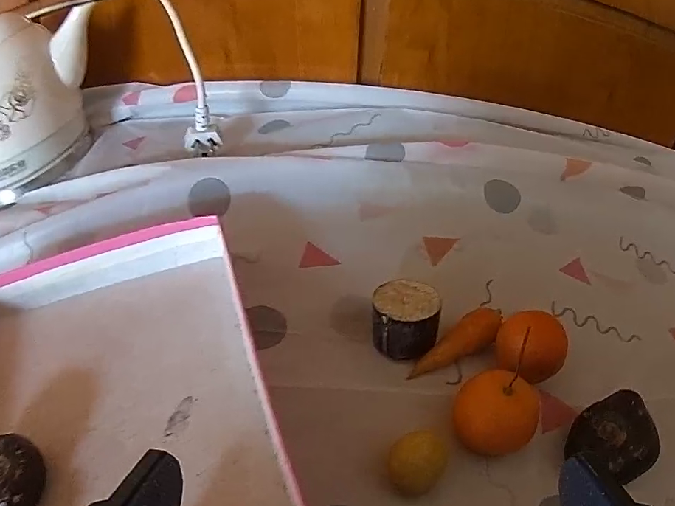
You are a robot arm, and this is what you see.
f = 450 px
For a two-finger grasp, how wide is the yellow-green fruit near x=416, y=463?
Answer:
Roughly 2.8 centimeters.
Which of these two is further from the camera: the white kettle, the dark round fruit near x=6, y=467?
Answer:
The white kettle.
